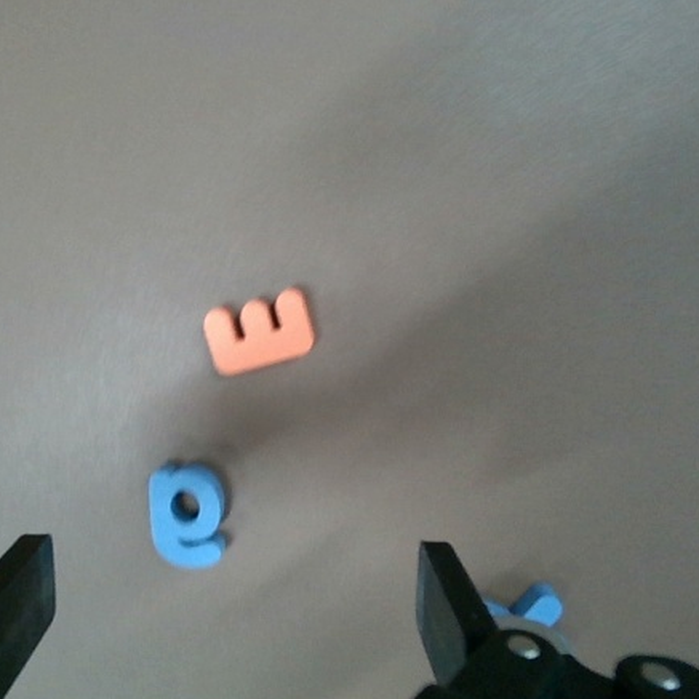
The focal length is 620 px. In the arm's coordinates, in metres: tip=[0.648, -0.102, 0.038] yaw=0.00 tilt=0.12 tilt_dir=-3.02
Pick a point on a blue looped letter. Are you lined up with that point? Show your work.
Blue looped letter: at (186, 538)
Going straight down, the gripper lands at: (260, 508)
Error right in the image ≈ -0.024 m
Error up in the image ≈ -0.008 m
Image right, in the arm's axes = (cos(yaw), sin(yaw)) = (cos(0.00), sin(0.00)) = (1.000, 0.000)
Image up, in the arm's axes = (-sin(yaw), cos(yaw)) = (0.000, 1.000)
Move = error right × image right + error up × image up = -0.024 × (1.000, 0.000) + (-0.008) × (0.000, 1.000) = (-0.024, -0.008) m
Target = tip + move = (0.648, -0.102) + (-0.024, -0.008) = (0.624, -0.110) m
Length of the move = √((-0.024)² + (-0.008)²) = 0.025 m
Lined up (within 0.02 m)? 0.025 ≥ 0.02, so no
